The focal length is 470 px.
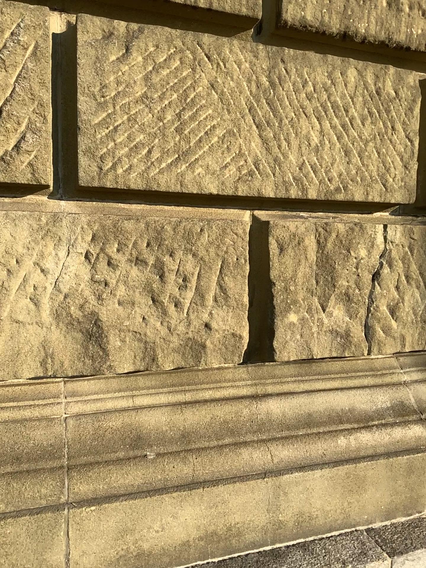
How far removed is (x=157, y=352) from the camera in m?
1.34

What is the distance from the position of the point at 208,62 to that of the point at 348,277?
780mm

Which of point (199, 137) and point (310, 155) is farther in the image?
point (310, 155)

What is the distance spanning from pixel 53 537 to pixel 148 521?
24 centimetres

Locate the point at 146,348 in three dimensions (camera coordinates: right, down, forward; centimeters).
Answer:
(-19, 20, 133)

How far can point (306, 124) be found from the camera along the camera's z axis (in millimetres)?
1438

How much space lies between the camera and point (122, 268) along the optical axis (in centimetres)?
130

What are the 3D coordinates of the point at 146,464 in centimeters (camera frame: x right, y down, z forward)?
(-18, 50, 127)

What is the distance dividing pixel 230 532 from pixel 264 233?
34.5 inches

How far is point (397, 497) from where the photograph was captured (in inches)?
60.6

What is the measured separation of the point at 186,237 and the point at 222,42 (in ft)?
1.86

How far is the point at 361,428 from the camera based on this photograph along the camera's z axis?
1.51 m

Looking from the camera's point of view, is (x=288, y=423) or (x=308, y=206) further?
(x=308, y=206)

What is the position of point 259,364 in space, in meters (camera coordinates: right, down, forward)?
(0.16, 0.28, 1.55)

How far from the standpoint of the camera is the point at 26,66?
117 centimetres

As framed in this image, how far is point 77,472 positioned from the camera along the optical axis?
1.21 m

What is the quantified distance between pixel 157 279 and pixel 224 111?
518mm

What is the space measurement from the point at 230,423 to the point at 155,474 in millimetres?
273

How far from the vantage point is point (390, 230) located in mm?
1577

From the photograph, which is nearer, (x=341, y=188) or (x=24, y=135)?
(x=24, y=135)

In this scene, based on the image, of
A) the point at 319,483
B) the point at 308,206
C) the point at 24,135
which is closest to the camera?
the point at 24,135

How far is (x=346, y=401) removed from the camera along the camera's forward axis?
5.15 ft

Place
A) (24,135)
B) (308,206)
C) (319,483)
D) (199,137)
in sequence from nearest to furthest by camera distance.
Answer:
1. (24,135)
2. (199,137)
3. (319,483)
4. (308,206)
